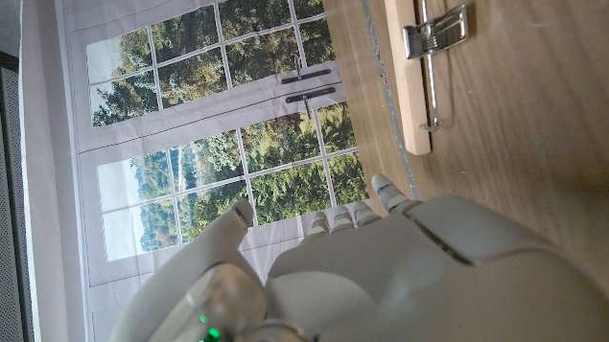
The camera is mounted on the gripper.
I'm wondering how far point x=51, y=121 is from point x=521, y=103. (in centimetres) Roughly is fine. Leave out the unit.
97
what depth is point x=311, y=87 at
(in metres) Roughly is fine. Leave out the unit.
0.55
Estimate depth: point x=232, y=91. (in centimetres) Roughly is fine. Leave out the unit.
56
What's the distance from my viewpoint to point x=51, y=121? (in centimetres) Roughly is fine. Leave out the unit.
60
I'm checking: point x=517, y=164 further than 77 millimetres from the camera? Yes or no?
Yes.
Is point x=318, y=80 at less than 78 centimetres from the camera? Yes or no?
Yes.
